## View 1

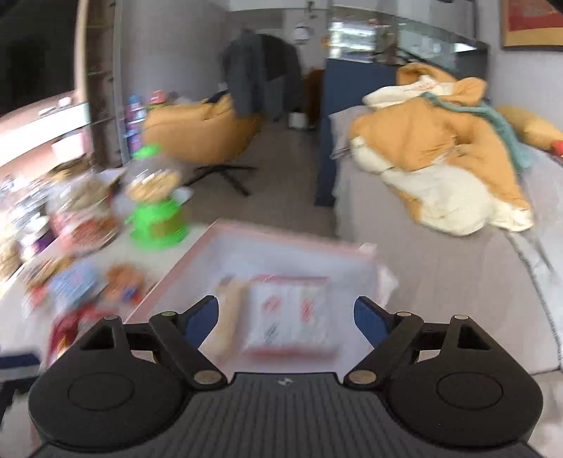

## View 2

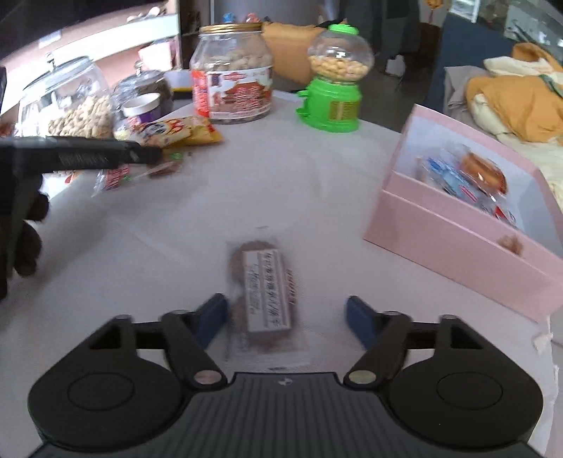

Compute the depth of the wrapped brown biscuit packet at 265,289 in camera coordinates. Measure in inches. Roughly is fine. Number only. 7
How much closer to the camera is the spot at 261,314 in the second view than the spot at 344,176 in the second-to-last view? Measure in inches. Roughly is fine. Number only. 35
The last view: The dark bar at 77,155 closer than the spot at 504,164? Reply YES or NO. YES
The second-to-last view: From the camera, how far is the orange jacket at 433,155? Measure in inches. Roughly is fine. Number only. 26
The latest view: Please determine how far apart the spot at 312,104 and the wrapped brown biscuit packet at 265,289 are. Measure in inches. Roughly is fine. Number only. 10
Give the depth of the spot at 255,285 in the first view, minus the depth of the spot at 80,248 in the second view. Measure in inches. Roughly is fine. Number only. 4
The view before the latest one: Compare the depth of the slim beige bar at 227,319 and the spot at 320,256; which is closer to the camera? slim beige bar at 227,319
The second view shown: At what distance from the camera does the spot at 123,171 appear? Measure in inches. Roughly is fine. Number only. 10
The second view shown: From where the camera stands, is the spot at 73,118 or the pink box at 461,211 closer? pink box at 461,211
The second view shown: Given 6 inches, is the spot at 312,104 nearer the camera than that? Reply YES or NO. NO
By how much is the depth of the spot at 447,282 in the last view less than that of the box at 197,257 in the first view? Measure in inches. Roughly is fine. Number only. 4
